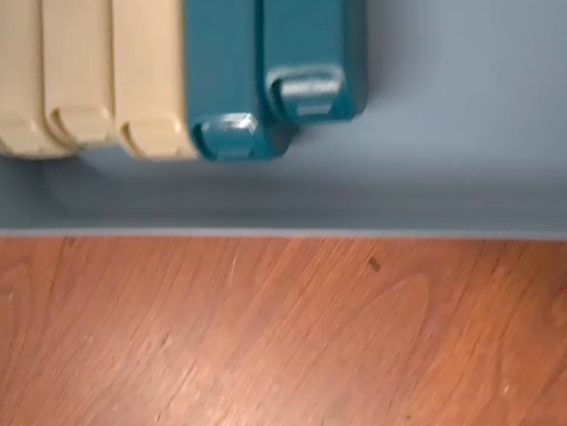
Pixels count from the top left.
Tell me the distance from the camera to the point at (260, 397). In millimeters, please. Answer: About 198 mm
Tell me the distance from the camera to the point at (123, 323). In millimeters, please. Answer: About 221 mm
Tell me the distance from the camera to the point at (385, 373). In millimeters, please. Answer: About 180 mm
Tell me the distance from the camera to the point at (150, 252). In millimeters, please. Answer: About 217 mm
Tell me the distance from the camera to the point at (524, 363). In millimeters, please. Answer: About 162 mm
